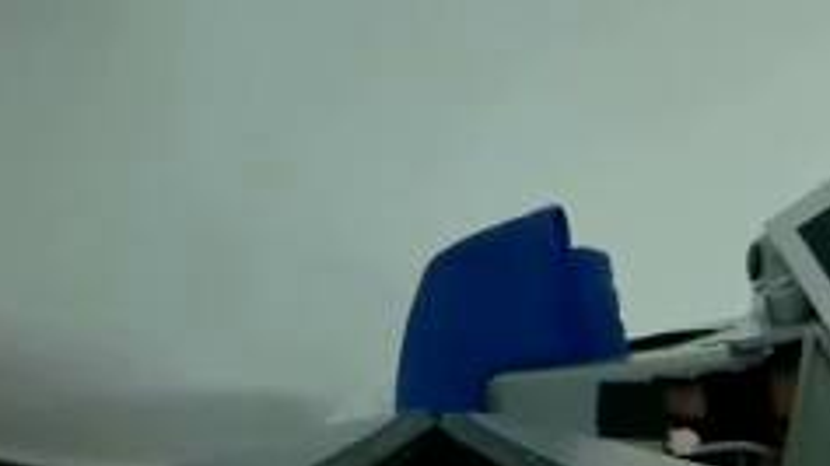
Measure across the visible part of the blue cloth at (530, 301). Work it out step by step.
Real span ≈ 10.3 cm
Endpoints: (400, 351), (610, 272)
Span in pixels = sqrt((610 - 400)^2 + (351 - 272)^2) = 224 px
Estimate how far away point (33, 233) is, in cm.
39.8
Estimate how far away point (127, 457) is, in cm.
57.4
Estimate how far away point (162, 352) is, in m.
0.501
